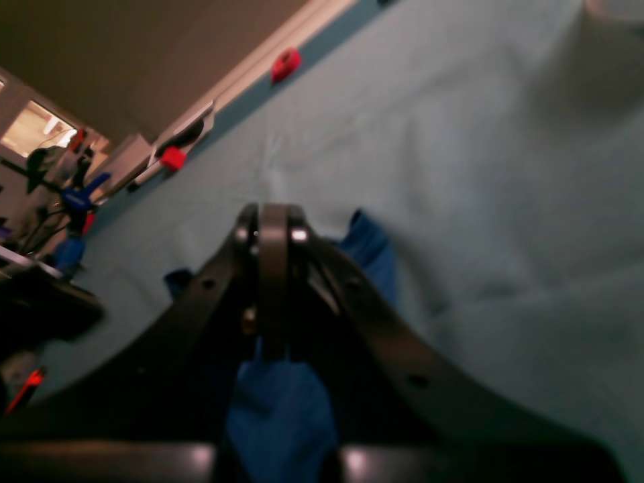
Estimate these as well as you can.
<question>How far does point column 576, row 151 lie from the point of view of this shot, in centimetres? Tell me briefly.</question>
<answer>Looks like 23.3 centimeters.</answer>
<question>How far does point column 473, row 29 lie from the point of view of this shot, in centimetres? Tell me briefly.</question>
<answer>Looks like 33.9 centimeters.</answer>
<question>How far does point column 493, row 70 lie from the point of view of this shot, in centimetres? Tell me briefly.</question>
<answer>Looks like 30.1 centimeters.</answer>
